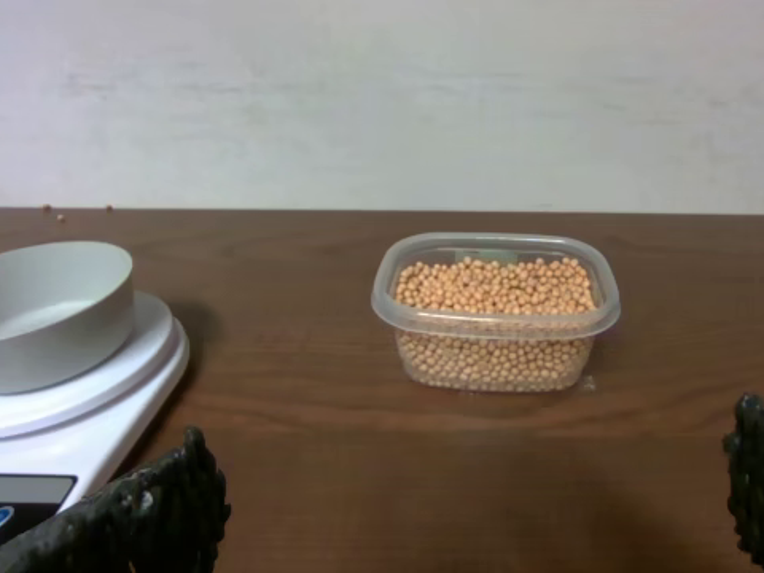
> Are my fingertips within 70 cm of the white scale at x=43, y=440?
yes
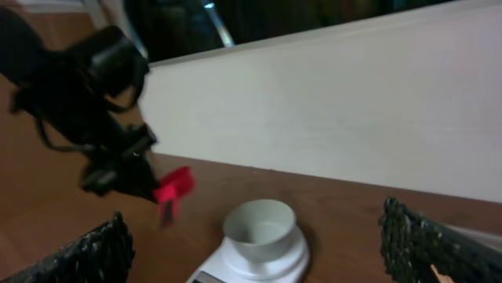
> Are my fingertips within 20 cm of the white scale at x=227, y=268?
no
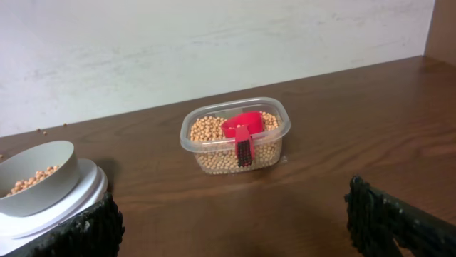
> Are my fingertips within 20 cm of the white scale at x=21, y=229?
no
